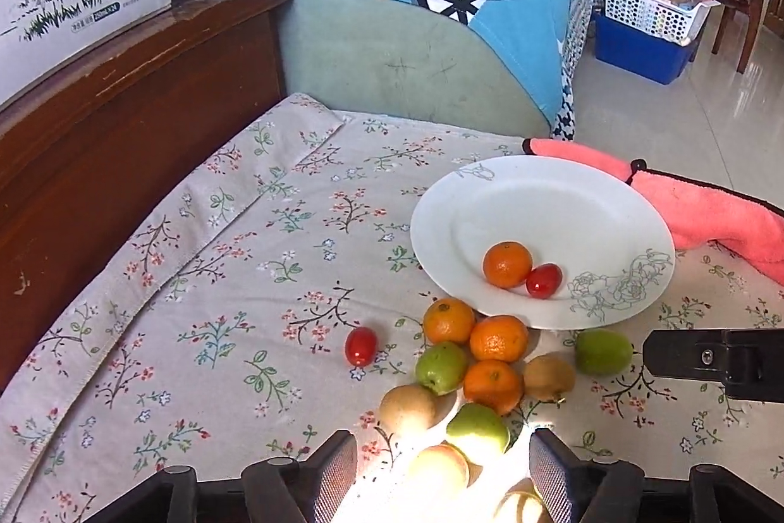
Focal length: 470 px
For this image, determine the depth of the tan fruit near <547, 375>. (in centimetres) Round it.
26 cm
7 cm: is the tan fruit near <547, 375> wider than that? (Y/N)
N
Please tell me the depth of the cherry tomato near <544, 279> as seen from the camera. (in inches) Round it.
12 in
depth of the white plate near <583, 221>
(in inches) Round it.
15 in
